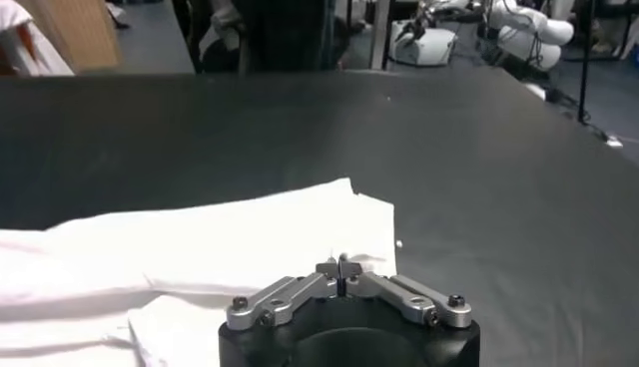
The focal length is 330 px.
What distance separates the point at pixel x=200, y=249 from the camera?
Answer: 26.3cm
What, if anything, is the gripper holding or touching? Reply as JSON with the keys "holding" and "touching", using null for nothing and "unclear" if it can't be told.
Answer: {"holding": null, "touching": "unclear"}
depth check: the surface at x=542, y=238 vs the surface at x=283, y=35, which is farther
Answer: the surface at x=283, y=35
What's the camera's distance to the surface at x=601, y=256?
Answer: 28.0cm
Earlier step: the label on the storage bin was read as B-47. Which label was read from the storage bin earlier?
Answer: B-47
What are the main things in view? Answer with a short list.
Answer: Gripper, white cloth, black table, background equipment
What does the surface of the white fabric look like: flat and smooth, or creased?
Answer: Creased, with folds
